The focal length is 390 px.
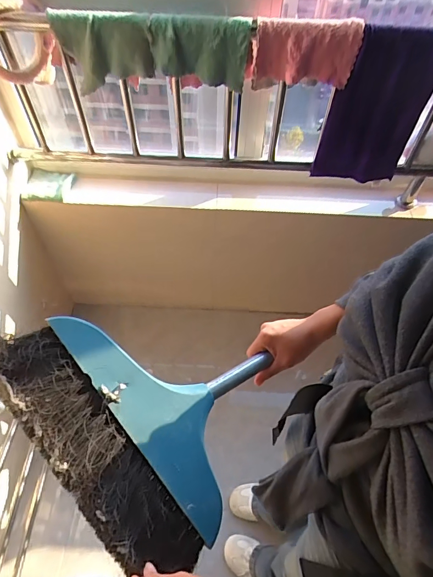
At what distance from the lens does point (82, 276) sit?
57.96 inches

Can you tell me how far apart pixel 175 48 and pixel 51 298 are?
1.041 metres

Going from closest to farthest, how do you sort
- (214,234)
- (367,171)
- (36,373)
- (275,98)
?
(36,373) → (275,98) → (367,171) → (214,234)

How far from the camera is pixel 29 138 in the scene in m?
1.102

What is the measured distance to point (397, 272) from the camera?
0.976ft

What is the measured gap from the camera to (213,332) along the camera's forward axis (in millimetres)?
1660

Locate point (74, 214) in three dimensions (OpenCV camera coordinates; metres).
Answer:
(-0.441, -0.231, 1.203)

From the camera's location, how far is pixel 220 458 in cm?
151.8

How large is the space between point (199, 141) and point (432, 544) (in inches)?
46.49

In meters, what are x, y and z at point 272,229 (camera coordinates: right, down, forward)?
(0.173, -0.183, 1.200)

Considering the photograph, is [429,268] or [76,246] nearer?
[429,268]

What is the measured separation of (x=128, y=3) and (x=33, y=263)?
87.5 cm

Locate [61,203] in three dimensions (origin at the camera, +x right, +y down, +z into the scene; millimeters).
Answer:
(-466, -255, 1162)

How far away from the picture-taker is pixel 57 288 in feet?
4.955

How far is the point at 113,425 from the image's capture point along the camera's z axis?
45.3 centimetres

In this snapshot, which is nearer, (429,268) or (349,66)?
(429,268)

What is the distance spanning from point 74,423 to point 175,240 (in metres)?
0.910

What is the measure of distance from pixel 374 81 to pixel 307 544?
90.6cm

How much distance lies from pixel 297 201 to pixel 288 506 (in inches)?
35.97

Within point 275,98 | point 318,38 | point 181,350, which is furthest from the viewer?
point 181,350

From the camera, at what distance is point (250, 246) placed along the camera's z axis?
1286 millimetres

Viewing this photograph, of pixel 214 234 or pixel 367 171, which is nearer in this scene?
pixel 367 171

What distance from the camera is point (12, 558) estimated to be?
112.1 centimetres
